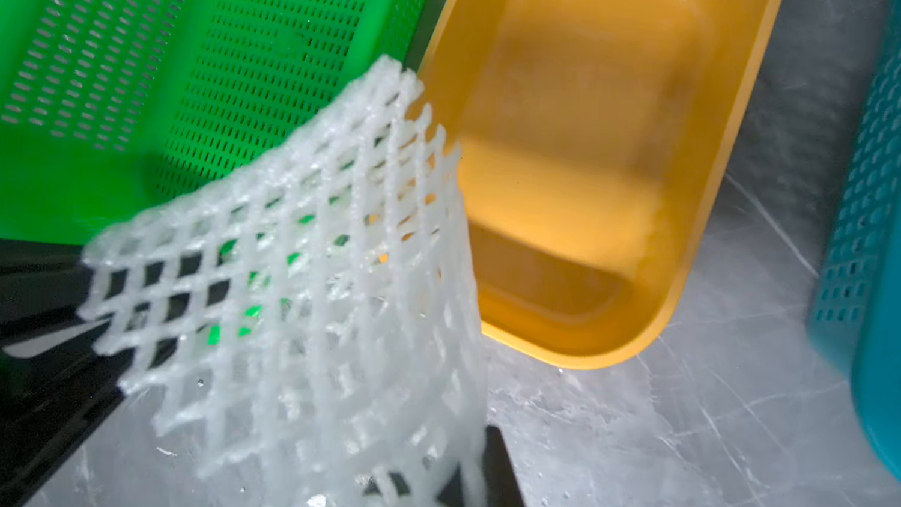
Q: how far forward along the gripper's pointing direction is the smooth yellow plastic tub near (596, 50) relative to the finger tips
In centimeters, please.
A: 23.2 centimeters
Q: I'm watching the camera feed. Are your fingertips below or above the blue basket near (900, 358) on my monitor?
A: Below
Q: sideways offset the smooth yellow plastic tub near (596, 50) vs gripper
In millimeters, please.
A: Right: 87 millimeters
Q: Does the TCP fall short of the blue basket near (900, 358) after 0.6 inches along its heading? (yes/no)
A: Yes
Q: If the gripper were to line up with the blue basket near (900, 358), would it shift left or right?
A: Right
